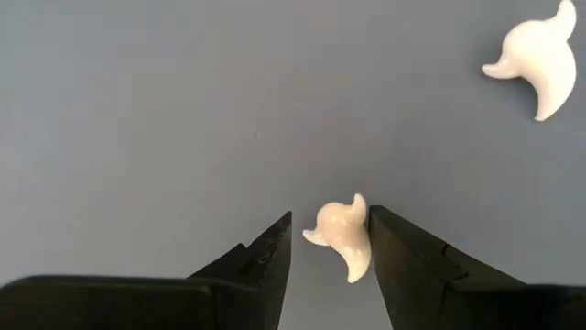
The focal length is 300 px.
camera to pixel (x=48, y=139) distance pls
5.4 inches
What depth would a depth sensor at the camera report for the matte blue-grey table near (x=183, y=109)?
4.9 inches
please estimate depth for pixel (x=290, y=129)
4.6 inches
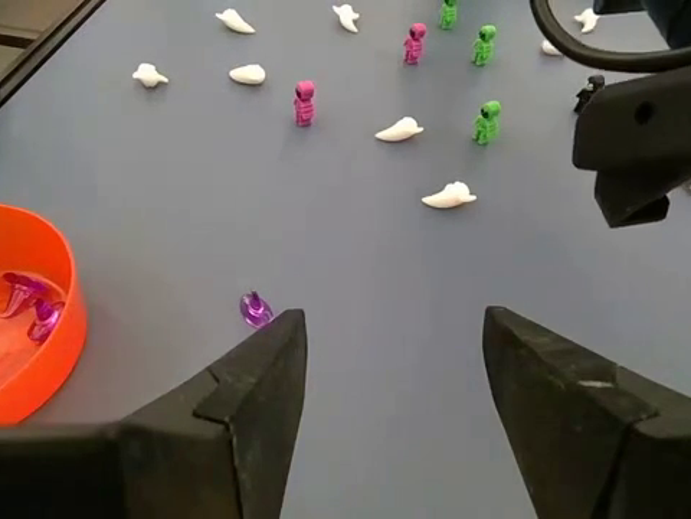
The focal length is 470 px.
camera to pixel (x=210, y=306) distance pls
10.3 inches
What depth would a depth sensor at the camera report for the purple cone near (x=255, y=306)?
10.2 inches
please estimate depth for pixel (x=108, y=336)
9.7 inches
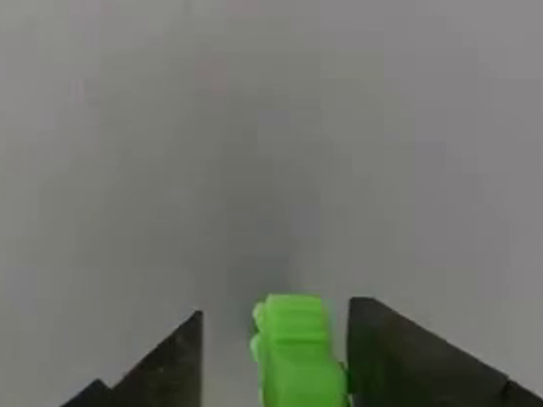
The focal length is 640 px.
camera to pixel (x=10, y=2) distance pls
4.2 inches
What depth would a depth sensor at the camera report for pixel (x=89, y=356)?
4.7 inches
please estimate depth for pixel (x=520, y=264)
4.9 inches
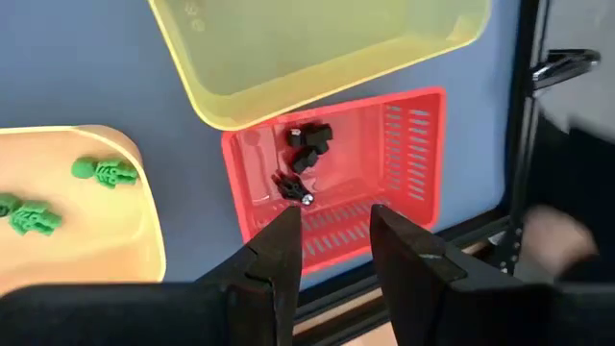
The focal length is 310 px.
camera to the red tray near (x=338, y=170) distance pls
10.5 inches
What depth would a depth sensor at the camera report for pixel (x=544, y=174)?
13.9 inches
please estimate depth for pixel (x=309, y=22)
8.6 inches
